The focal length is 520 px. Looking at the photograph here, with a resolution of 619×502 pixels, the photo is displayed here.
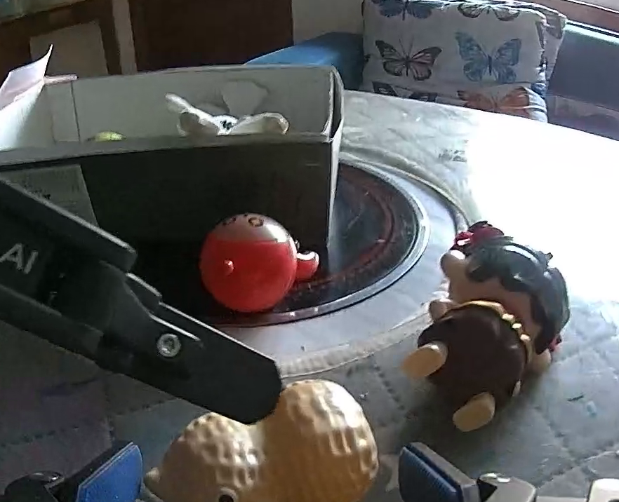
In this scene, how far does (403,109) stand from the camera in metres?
0.573

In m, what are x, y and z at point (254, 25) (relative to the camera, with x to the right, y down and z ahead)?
(-0.234, -1.049, 2.247)

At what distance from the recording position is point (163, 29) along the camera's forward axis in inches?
95.70

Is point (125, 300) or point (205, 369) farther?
point (205, 369)

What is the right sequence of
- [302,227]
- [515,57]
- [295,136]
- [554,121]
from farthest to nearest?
1. [554,121]
2. [515,57]
3. [302,227]
4. [295,136]

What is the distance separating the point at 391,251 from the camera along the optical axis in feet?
1.042

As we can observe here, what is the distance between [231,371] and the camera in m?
0.119

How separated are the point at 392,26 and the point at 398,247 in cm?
146.0

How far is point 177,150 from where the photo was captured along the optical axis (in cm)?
28.0

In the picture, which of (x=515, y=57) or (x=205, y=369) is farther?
(x=515, y=57)

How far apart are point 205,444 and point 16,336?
6.81 inches

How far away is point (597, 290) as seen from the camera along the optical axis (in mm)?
277

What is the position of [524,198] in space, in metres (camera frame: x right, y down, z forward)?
(0.166, -0.045, 0.381)

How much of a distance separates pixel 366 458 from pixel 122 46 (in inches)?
105.93

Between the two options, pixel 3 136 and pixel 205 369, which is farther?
pixel 3 136

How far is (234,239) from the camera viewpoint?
244mm

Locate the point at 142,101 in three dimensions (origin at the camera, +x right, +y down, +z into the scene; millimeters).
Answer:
(-150, -142, 452)

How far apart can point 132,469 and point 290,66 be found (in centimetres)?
39.3

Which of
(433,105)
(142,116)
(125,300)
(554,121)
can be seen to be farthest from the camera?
(554,121)

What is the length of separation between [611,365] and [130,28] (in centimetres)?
259.3

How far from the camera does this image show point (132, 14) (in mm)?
2271

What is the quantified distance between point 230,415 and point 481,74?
5.152 ft

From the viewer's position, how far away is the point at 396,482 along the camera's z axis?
17.4cm
